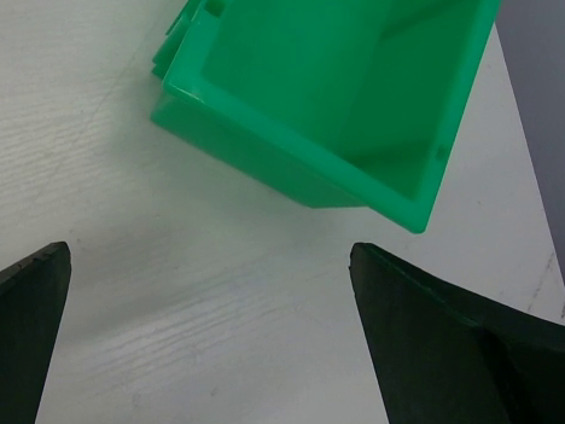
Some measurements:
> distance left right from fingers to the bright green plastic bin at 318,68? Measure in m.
right by 0.06 m
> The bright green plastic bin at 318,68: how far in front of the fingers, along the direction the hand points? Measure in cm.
approx. 14 cm
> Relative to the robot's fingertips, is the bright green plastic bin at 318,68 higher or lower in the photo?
higher
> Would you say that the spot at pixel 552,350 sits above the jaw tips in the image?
no
